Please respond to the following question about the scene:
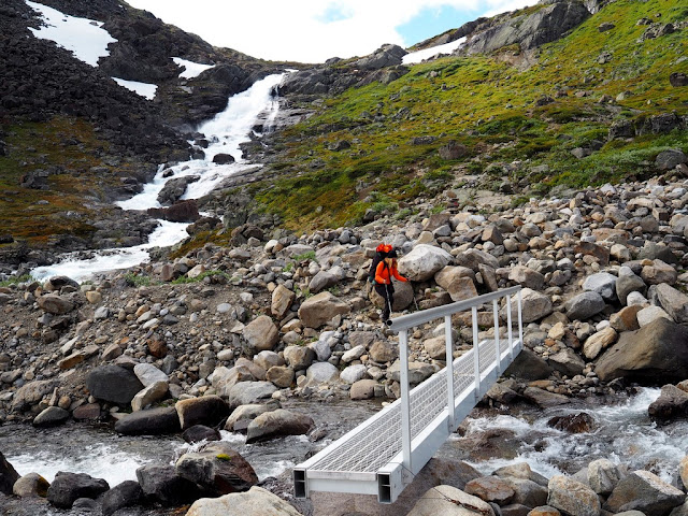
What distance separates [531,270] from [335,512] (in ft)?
31.9

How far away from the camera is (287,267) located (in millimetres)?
15422

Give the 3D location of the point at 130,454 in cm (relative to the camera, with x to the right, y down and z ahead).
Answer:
(-389, 358, 851)

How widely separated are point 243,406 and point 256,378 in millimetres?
1786

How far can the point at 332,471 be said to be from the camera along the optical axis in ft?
13.6

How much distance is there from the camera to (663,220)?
14.5 metres

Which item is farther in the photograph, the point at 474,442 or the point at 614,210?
the point at 614,210

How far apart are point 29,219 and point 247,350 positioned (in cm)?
4504

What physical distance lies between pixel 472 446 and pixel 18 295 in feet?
51.8

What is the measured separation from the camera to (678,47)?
5859 centimetres

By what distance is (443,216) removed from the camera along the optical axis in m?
17.0

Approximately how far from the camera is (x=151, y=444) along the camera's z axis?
8945 mm

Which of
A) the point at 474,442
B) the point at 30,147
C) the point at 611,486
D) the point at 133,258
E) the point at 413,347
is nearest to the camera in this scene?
the point at 611,486

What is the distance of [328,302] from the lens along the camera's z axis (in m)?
12.9

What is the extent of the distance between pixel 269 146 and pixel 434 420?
3065 inches

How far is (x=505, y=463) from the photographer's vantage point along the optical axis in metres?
6.75

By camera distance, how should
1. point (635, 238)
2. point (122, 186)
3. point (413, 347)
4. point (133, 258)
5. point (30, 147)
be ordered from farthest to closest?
point (30, 147), point (122, 186), point (133, 258), point (635, 238), point (413, 347)

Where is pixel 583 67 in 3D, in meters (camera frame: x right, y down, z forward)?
(36.06, -28.77, 70.38)

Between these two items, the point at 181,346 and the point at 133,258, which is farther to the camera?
the point at 133,258

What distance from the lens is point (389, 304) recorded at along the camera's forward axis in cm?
1153

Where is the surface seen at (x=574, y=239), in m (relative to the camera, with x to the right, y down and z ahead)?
(6.90, -0.56, 13.96)

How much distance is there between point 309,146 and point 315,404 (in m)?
67.6

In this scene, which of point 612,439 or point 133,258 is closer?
point 612,439
